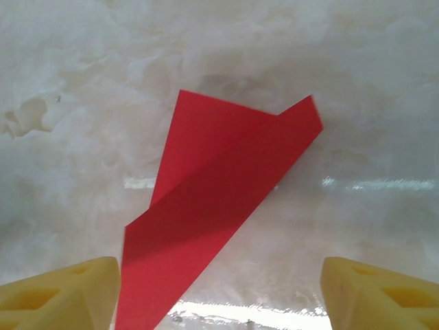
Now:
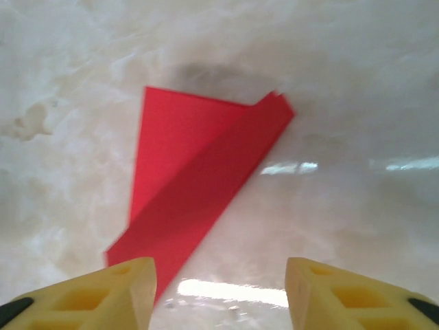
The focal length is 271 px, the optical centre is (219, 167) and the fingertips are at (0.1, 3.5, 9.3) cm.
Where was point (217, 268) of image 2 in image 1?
[233, 278]
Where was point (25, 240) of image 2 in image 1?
[4, 246]
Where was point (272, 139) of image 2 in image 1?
[302, 151]
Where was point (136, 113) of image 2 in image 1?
[154, 116]
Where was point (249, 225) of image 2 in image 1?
[270, 235]
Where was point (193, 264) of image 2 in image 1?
[208, 274]
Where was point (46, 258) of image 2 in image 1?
[30, 267]
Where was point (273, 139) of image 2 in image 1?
[302, 150]
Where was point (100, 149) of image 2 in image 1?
[109, 151]
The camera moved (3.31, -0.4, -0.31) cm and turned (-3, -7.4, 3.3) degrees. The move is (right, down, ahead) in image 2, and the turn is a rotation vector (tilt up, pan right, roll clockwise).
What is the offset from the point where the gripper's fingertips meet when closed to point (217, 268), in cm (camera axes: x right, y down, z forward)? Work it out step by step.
Same point in image 1: (233, 278)
Lens distortion: small
Without the rotation = (233, 278) rotated by (3, 7.4, -3.3) degrees = (274, 261)
Shift in x = 274 − 217 = 57 px
Pixels from centre = 274 − 219 = 55 px
Depth = (focal length × move right − pixels from centre × move ahead) ÷ shift = (271 × 3.31 − 55 × (-0.31)) ÷ 57 = (897.01 − (-17.05)) ÷ 57 = 914.06 ÷ 57 = 16.0 cm
Right of the camera = (x − centre x) × depth ÷ focal length = (217 − 219) × 16.0 ÷ 271 = -0.1 cm
Down from the camera = (y − centre y) × depth ÷ focal length = (268 − 167) × 16.0 ÷ 271 = 6.0 cm
From the fingertips = (right, down, depth) − fingertips = (-0.1, 6.0, 16.0) − (0.1, 3.5, 9.3) = (-0.2, 2.5, 6.7) cm
Would the fingertips close on that exact spot? no
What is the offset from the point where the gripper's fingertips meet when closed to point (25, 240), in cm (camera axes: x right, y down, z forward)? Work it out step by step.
Same point in image 1: (4, 246)
Lens distortion: small
Without the rotation = (4, 246) rotated by (3, 7.4, -3.3) degrees = (62, 235)
Shift in x = 62 − 25 = 37 px
Pixels from centre = 62 − 219 = -157 px
Depth = (focal length × move right − pixels from centre × move ahead) ÷ shift = (271 × 3.31 − (-157) × (-0.31)) ÷ 37 = (897.01 − 48.67) ÷ 37 = 848.34 ÷ 37 = 22.9 cm
Right of the camera ≈ -16.7 cm
Down from the camera ≈ 6.3 cm
From the fingertips = (right, down, depth) − fingertips = (-16.7, 6.3, 22.9) − (0.1, 3.5, 9.3) = (-16.8, 2.8, 13.6) cm
Would the fingertips close on that exact spot? no
